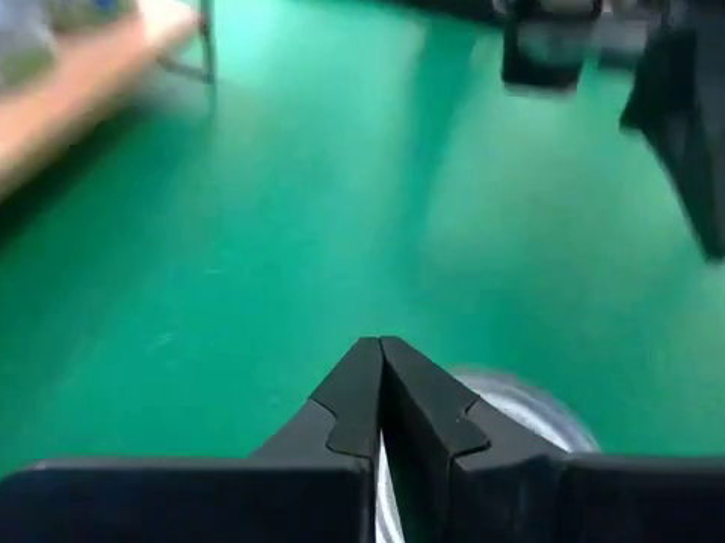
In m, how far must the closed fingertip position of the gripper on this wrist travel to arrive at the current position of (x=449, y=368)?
0.12

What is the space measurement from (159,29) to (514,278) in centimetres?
26.4

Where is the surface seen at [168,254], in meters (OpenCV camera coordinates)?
(-0.097, -0.009, 0.239)

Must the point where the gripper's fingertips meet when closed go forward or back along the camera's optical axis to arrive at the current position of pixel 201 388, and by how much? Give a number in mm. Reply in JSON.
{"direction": "forward", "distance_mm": 84}

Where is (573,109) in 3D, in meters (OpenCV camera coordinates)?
(0.175, -0.135, 0.416)

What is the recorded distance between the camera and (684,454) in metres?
0.21

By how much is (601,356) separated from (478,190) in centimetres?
12.8

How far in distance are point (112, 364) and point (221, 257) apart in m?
0.07

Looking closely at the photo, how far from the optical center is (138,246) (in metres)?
0.24

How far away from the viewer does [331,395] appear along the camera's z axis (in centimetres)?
7.5

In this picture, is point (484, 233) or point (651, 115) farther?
point (484, 233)

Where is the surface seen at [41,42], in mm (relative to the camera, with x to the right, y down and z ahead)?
(-161, -115, 237)

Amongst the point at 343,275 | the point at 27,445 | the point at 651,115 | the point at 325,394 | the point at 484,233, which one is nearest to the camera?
the point at 325,394

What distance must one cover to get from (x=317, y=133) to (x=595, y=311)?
20.5 centimetres

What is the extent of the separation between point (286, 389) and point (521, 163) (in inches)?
9.44

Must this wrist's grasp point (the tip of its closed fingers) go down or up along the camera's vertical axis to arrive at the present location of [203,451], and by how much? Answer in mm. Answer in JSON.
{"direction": "down", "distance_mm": 47}

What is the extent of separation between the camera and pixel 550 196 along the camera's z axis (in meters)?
0.33

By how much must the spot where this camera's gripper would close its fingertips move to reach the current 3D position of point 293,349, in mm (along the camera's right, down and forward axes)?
(-35, 14, 104)

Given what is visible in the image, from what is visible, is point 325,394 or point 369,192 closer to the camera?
point 325,394

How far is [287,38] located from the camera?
42.8cm

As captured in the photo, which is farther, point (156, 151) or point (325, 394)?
point (156, 151)

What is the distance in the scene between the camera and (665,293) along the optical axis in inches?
10.97

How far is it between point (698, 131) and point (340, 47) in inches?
13.11

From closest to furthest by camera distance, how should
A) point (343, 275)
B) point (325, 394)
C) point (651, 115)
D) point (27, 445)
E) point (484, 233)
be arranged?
point (325, 394) < point (27, 445) < point (651, 115) < point (343, 275) < point (484, 233)

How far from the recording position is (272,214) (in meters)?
0.27

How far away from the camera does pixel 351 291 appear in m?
0.24

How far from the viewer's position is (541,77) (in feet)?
0.75
